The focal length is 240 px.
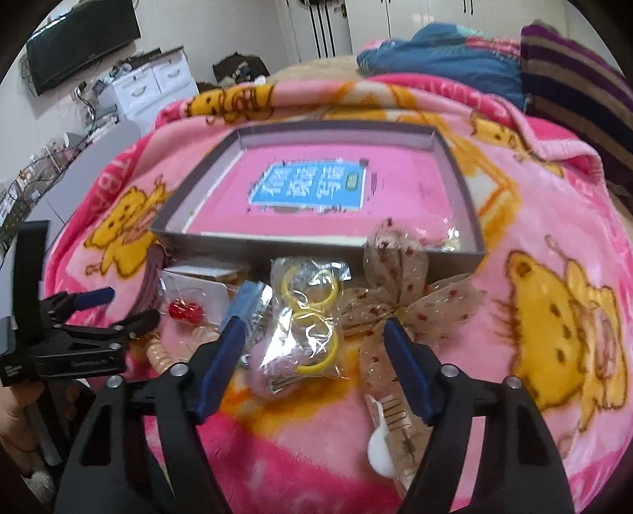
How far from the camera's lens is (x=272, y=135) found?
0.33 m

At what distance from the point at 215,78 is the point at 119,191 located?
200.9 centimetres

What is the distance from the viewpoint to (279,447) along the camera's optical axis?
12.1 centimetres

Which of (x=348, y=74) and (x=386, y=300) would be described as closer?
(x=386, y=300)

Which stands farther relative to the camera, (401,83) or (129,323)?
(401,83)

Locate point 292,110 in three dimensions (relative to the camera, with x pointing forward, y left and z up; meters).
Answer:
(0.422, 0.047, 0.303)

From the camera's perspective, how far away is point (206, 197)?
28.5cm

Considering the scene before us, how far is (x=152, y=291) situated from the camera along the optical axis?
0.19 metres

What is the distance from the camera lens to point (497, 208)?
0.21 m

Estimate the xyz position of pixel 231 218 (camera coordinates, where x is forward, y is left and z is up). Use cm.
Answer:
(24.9, 9.0, 4.6)

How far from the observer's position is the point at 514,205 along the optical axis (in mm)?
209

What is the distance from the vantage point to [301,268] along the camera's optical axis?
0.531 feet

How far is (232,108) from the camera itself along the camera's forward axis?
16.14 inches

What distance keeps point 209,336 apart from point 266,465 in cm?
9.9

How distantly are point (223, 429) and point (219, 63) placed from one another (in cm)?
246.1

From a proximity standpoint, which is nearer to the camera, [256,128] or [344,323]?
[344,323]

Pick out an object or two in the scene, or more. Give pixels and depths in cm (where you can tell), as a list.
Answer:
- wall TV [79,43]
- dotted bow [399,293]: 14.3 cm
- striped pillow [573,99]
- blue quilt [434,51]
- grey box [316,248]: 16.7 cm
- small blue box [247,295]: 15.5 cm

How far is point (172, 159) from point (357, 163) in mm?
354
